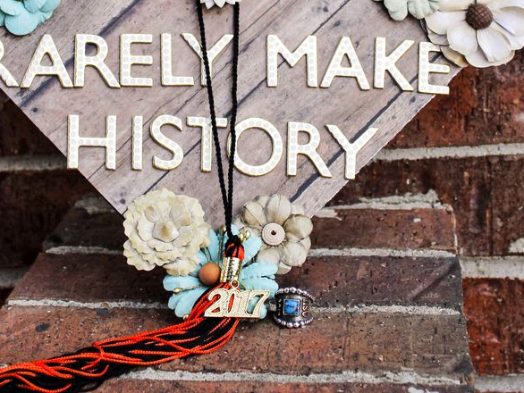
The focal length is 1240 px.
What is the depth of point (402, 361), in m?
0.661
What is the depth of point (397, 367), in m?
0.657
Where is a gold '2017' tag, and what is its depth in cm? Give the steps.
Position in the image: (236, 303)
Edges: (209, 305), (265, 302)
Size in the image = √((265 − 209)² + (305 − 302)²) = 56 px
Real size ≈ 3.1 cm
Distance = focal length × real size / size in the image = 1240 × 3.1 / 56 = 68.6 cm
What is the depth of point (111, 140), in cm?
74.3
